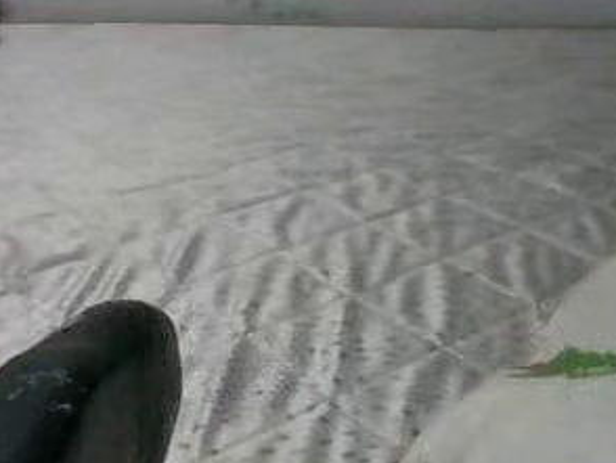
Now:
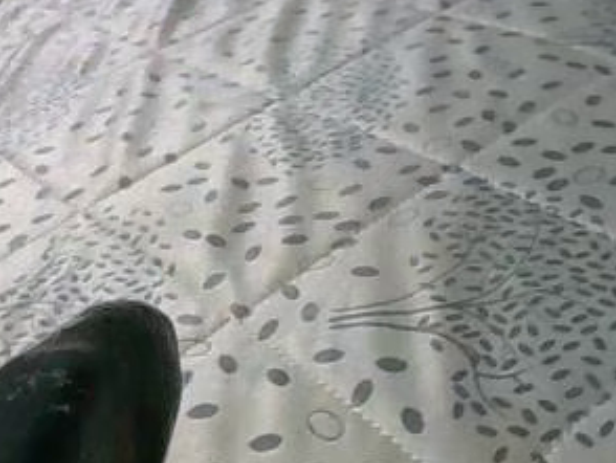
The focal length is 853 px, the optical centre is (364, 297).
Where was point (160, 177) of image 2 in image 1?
out of view
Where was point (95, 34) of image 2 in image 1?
hidden
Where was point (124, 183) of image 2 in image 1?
out of view
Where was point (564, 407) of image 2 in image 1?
out of view
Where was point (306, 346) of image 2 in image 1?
out of view
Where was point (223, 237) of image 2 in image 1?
out of view
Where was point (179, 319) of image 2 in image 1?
out of view
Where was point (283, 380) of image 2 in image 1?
out of view
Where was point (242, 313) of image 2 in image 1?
out of view
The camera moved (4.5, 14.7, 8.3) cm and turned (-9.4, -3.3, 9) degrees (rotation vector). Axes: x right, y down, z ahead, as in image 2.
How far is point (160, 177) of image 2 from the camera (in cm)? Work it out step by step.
In image 1: out of view, so can't triangulate
Depth by eye ~ 33.2 cm
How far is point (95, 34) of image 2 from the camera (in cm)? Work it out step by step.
In image 1: hidden, so can't triangulate
Depth by eye ~ 45.6 cm
